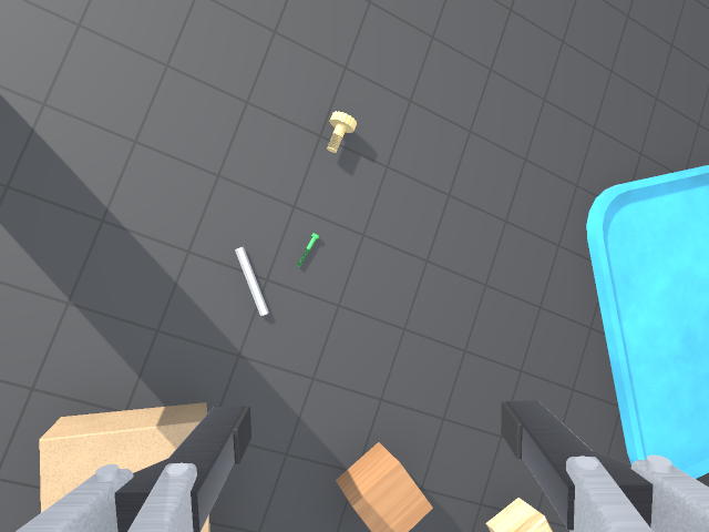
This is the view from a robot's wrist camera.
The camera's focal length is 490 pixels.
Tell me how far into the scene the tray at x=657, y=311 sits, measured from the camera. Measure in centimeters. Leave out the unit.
45.4
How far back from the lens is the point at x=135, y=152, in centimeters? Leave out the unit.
32.5
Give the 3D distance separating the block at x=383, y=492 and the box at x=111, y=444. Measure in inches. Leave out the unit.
6.9
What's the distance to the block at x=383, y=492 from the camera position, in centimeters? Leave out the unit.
32.9
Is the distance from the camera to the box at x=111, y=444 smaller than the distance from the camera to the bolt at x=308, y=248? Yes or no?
yes
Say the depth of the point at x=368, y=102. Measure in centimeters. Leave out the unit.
37.4
